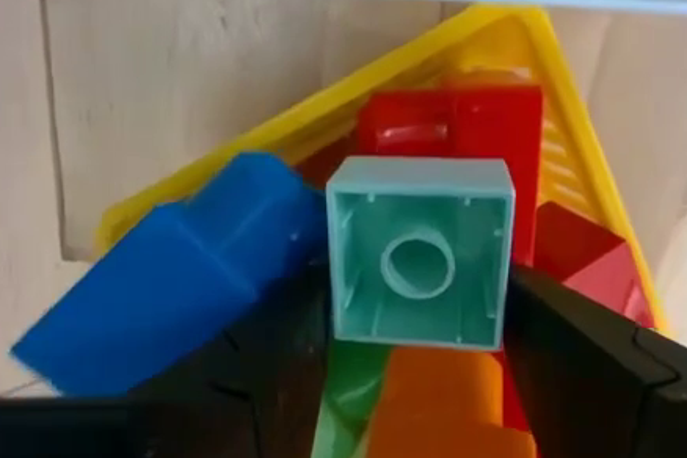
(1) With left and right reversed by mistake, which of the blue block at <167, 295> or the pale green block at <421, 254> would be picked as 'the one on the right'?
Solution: The blue block
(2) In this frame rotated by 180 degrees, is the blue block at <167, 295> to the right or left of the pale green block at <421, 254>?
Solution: Right
